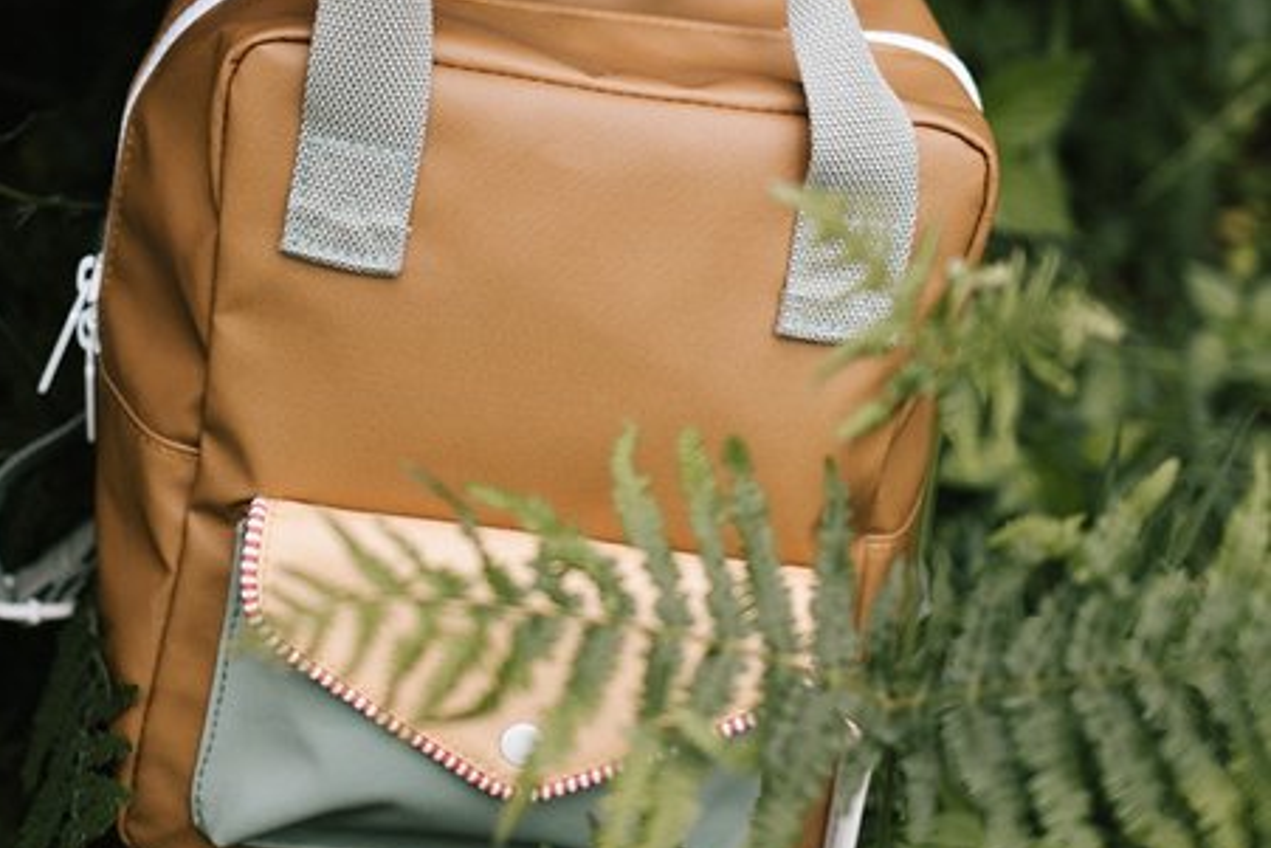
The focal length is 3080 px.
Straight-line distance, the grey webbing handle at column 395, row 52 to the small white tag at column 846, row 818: 12.1 inches.
